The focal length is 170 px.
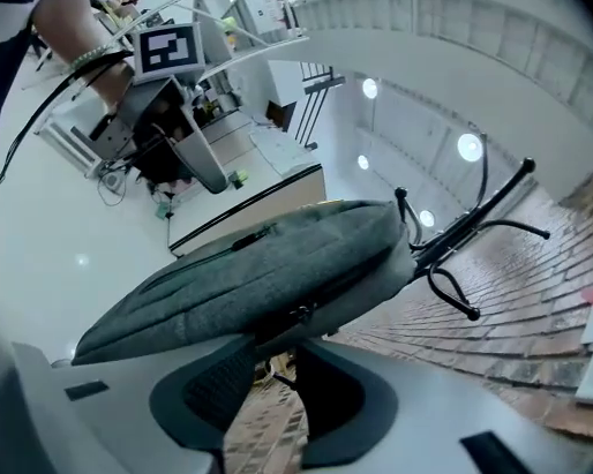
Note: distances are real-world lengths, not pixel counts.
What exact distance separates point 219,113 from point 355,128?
11.778ft

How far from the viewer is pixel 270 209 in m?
1.770

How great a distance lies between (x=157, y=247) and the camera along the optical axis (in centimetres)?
146.0

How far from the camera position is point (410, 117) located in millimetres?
3155

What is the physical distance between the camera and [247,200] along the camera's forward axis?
1618 millimetres

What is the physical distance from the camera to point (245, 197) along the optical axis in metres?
1.638

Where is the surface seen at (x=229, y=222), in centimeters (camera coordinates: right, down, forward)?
(-67.4, -15.7, 167.0)

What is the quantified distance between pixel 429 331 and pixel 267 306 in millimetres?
925

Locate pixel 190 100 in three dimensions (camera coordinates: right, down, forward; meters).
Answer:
(-0.114, -0.157, 0.149)

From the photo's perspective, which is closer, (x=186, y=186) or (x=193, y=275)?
(x=193, y=275)

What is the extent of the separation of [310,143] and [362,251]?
488.9 cm

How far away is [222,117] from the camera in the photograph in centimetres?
289.7

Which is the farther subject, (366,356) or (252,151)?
(252,151)

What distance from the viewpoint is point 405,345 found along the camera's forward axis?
2.223 ft

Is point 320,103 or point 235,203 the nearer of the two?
point 235,203

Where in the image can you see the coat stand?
[473, 210]

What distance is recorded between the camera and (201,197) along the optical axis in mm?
1813

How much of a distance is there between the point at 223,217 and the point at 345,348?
5.672ft
